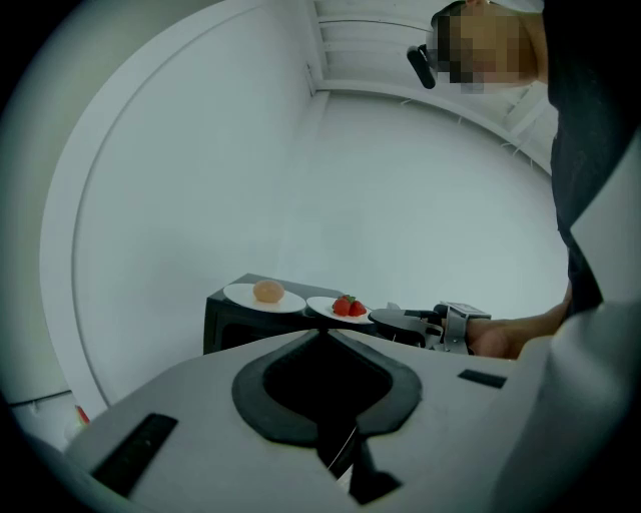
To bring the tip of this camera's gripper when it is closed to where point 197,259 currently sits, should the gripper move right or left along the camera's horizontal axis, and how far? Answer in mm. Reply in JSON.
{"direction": "left", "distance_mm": 523}

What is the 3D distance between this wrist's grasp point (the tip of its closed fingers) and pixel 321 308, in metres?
0.166

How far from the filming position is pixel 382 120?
3.304 ft

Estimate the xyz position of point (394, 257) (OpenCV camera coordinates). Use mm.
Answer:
(463, 8, 923)

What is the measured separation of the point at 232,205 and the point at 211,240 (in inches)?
7.93

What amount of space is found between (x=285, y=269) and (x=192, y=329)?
2.100ft

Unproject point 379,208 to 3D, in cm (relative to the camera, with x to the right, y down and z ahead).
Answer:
(38.1, -31.5, 95.8)

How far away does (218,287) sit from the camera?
0.645 m

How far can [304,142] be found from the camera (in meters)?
1.056

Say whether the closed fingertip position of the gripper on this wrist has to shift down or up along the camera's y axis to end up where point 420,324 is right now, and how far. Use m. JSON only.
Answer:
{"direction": "down", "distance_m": 0.048}

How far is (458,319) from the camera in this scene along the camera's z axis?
0.157 meters

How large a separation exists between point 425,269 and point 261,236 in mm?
1094

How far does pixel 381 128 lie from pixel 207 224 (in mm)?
1428

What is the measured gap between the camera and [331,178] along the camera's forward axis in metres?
1.019

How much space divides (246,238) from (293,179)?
56.8 centimetres

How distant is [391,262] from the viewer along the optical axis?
0.923 m

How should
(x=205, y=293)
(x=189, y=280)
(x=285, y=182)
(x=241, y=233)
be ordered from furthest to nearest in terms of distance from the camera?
(x=285, y=182) → (x=241, y=233) → (x=205, y=293) → (x=189, y=280)

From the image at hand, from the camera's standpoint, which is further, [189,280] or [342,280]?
[342,280]

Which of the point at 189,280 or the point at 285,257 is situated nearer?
the point at 189,280

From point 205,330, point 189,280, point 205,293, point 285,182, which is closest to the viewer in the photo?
point 205,330

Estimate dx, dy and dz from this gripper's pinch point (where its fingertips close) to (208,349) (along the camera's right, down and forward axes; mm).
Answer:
(-203, 108, 89)

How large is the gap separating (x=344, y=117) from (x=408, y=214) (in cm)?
102.6

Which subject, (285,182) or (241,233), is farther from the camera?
(285,182)

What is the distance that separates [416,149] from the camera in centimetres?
95.2

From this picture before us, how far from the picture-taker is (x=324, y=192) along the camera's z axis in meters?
1.018

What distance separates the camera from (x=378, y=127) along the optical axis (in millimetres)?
1006

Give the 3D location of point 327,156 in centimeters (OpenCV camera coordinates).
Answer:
(3.5, -75.9, 103.9)
